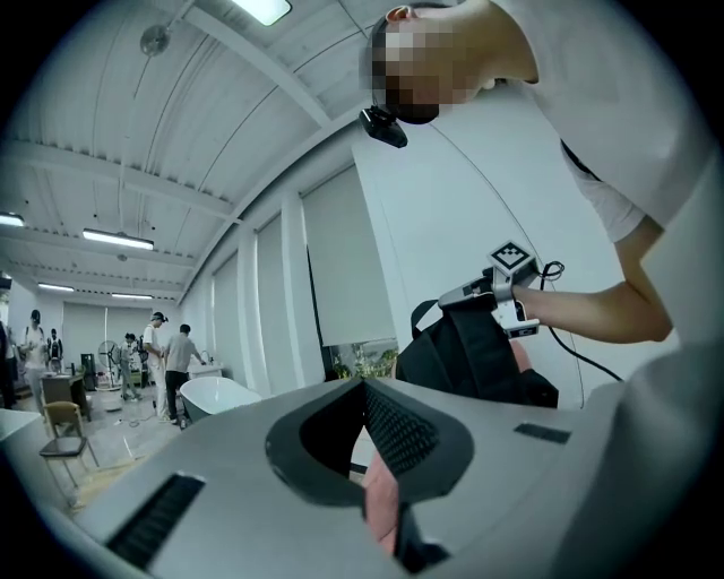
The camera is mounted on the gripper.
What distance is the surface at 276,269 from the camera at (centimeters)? Approx. 189.7 centimeters
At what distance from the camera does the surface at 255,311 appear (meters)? Approx. 1.963 meters
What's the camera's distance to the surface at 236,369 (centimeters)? Approx. 223.9 centimeters
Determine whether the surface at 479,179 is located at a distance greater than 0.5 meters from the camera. Yes
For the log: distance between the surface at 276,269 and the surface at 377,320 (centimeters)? Approx. 136.2 centimeters
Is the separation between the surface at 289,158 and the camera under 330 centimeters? Yes
